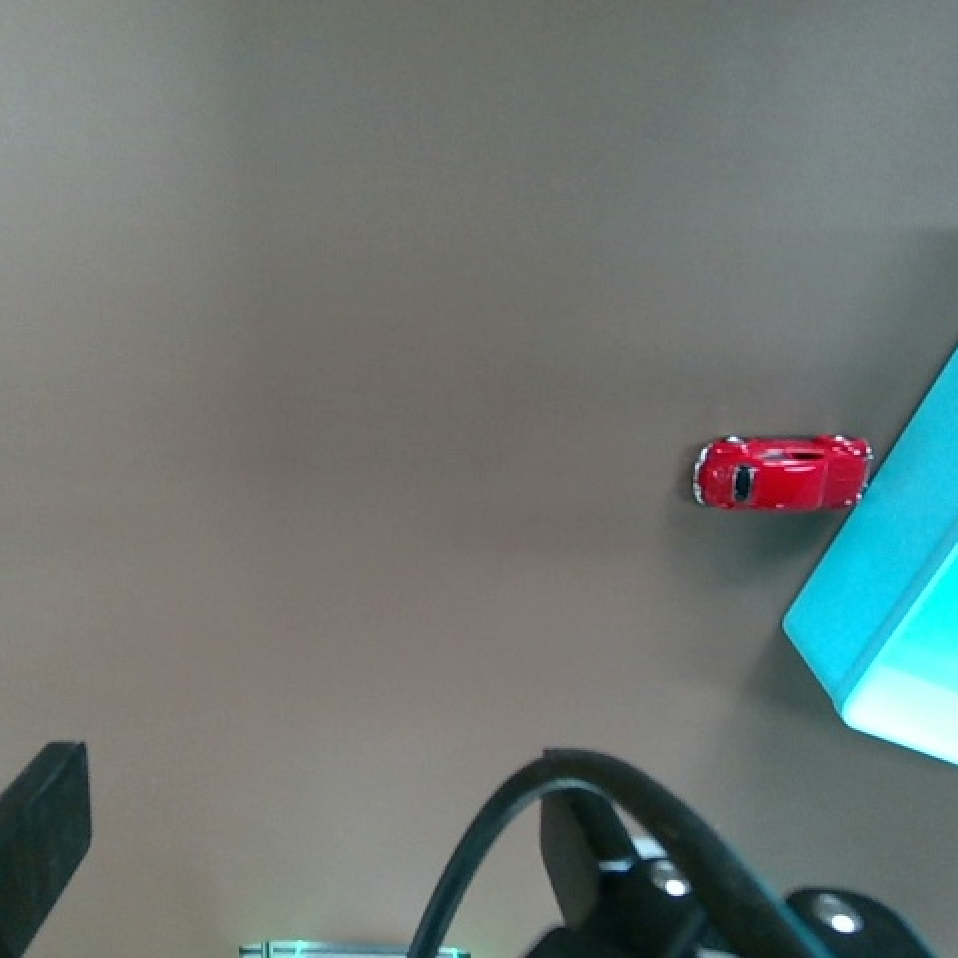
Question: If you faced the camera, which of your ears, left or right, would be farther from the glossy red beetle toy?
Answer: Right

Question: Trimming one side off the image so that the turquoise blue box at (897, 619) stays in, which side goes, the right or left?
Answer: Left

